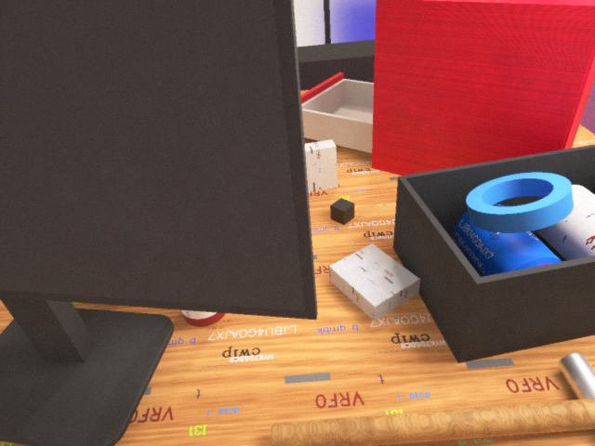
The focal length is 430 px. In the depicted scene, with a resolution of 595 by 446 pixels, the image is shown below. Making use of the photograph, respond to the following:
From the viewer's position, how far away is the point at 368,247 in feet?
1.914

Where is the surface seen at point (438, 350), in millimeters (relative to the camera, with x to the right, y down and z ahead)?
(157, 142, 474)

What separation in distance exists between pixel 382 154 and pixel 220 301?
1.650 feet

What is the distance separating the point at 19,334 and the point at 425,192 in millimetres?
545

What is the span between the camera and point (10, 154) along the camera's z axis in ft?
1.005

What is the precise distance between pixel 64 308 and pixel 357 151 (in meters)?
0.600

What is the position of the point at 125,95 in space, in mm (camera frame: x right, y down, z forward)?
(-107, -79, 263)

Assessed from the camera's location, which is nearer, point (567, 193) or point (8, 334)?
point (567, 193)

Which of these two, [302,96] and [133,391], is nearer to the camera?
[133,391]

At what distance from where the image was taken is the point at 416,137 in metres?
0.718

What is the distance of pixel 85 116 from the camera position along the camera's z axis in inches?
10.91

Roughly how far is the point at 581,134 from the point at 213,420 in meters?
0.858

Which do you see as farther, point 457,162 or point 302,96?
point 302,96

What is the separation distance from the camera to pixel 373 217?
680mm

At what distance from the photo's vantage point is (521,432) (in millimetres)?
383

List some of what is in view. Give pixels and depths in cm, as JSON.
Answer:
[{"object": "block", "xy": [342, 211], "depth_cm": 65.6}, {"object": "box", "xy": [321, 165], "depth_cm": 72.8}]

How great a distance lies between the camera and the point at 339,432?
1.264ft

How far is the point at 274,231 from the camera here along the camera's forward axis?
310 mm
